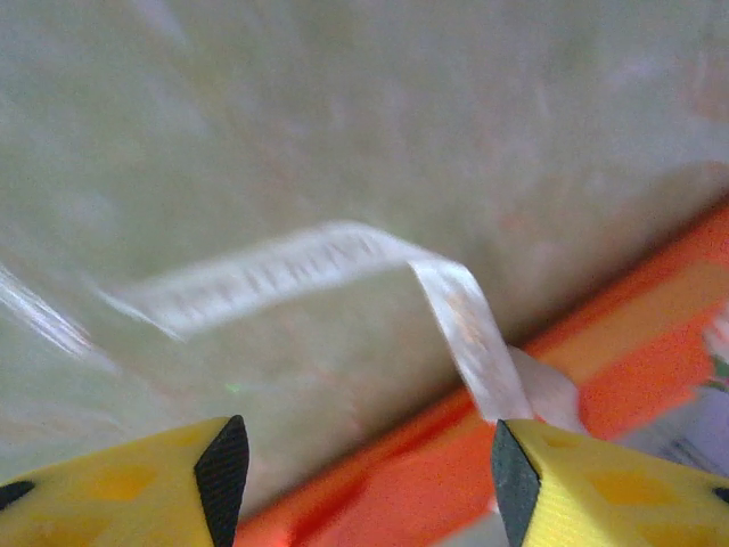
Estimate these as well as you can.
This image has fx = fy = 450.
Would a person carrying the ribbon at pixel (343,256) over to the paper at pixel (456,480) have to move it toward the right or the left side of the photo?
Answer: right
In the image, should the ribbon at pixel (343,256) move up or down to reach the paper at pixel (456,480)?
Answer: down
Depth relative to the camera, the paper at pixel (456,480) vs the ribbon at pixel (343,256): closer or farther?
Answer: farther
